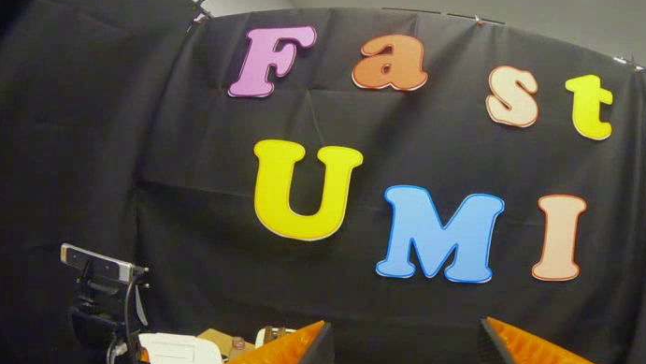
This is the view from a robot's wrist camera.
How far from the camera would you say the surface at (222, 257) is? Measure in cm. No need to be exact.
about 89 centimeters
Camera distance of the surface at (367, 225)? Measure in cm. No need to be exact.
about 81 centimeters
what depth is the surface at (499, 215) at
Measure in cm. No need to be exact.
about 73 centimeters
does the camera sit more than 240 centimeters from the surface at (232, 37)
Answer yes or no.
no
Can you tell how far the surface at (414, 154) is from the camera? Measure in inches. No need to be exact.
about 32 inches
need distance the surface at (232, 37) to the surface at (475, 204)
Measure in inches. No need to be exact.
about 42 inches
